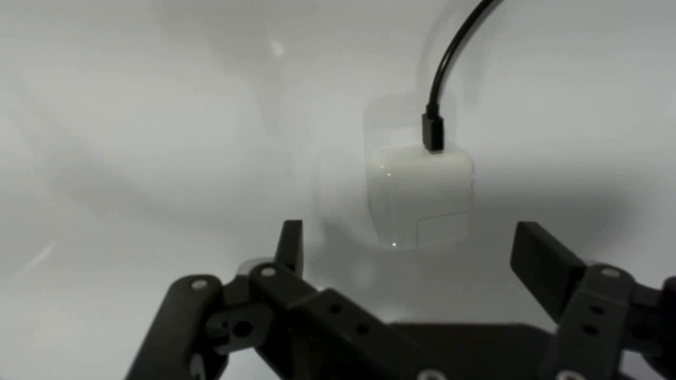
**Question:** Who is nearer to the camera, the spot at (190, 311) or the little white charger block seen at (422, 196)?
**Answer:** The spot at (190, 311)

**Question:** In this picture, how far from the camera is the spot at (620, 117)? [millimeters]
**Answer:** 204 millimeters

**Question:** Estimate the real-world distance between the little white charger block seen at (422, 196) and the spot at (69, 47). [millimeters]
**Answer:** 162 millimeters

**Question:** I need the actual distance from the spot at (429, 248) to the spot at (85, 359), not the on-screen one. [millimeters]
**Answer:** 210 millimeters

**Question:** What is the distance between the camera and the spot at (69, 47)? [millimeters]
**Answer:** 161 millimeters

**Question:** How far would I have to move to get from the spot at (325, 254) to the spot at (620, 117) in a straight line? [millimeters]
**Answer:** 173 millimeters

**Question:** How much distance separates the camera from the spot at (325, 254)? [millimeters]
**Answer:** 216 millimeters

